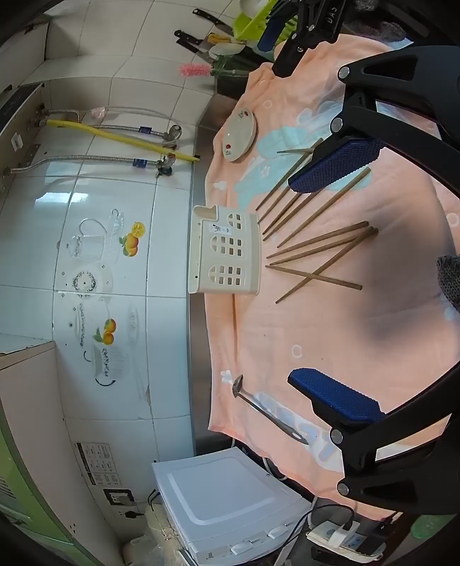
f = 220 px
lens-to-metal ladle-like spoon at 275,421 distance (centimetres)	36
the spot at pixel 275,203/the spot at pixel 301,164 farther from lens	spot at pixel 275,203
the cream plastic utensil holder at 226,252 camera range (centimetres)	44
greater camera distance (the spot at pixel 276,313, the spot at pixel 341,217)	spot at pixel 276,313
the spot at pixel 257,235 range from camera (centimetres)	48
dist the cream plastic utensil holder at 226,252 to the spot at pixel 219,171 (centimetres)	35
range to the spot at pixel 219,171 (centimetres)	63
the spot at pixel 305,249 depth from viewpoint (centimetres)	36
